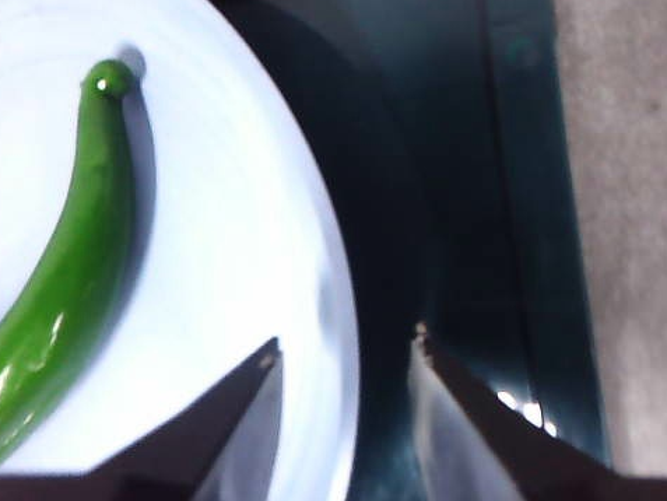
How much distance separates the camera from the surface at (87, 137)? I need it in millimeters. about 158 mm
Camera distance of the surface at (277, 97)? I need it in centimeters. about 12.7 cm
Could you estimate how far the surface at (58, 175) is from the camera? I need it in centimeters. about 18.2 cm
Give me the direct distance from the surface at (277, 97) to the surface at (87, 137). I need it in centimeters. about 5.9 cm
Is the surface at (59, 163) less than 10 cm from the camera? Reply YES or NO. NO
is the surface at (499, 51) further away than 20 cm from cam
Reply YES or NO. NO
